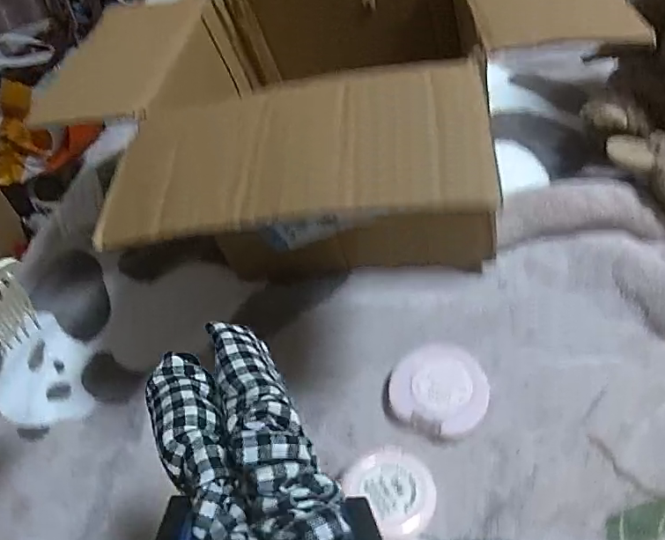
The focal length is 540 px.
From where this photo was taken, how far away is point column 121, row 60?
314 millimeters
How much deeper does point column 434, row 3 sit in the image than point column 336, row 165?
145 millimeters
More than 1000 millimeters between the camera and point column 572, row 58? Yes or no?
No
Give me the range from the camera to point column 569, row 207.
350 millimeters
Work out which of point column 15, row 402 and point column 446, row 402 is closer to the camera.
Point column 446, row 402
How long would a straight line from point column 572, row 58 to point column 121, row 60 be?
417 millimeters
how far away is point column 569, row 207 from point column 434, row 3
168 millimeters
